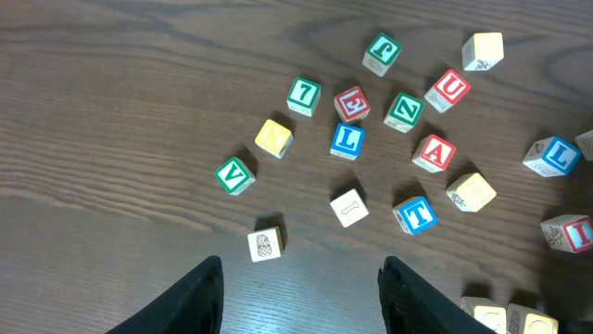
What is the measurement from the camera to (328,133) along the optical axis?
0.355 metres

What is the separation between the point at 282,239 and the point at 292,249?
0.015m

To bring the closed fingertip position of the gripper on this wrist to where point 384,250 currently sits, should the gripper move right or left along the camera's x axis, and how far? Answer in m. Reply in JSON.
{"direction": "right", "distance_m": 0.096}

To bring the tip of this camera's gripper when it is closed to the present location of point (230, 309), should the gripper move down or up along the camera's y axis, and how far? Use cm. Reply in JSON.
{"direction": "down", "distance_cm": 12.5}

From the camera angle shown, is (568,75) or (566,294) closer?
(566,294)

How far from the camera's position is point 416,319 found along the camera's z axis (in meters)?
0.068

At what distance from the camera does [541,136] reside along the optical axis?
1.113ft

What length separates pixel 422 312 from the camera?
0.065m

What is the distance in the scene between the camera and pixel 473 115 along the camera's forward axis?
347 mm

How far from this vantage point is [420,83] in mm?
355

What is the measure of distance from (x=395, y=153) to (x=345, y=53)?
0.136 meters

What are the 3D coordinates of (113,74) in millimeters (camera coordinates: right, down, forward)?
(-237, -119, 382)

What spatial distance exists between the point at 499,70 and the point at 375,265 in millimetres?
270

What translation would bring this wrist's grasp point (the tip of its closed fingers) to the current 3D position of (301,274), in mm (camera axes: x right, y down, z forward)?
(4, 85, 241)

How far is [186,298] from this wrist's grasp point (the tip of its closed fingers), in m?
0.037

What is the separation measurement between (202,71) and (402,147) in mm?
260

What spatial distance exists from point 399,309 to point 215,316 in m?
0.052

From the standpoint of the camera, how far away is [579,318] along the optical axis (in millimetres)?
315

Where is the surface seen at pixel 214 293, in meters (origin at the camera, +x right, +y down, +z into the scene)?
(-0.024, 0.037, 0.087)

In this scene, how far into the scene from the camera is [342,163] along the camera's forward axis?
34.9cm

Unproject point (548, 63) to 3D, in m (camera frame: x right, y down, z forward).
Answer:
(0.292, -0.122, 0.349)

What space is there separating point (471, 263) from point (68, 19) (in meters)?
0.583

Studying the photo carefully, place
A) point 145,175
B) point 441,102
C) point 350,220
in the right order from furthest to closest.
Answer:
point 145,175 → point 441,102 → point 350,220

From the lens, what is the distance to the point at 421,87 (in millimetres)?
355

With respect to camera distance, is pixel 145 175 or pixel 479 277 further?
pixel 145 175

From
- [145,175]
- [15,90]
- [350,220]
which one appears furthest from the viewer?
[15,90]

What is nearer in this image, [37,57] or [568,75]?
[568,75]
